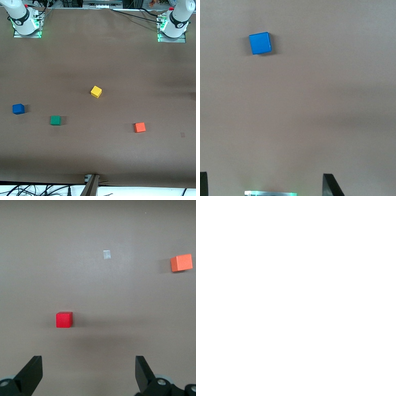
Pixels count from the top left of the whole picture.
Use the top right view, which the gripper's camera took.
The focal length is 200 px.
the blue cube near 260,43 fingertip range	412mm
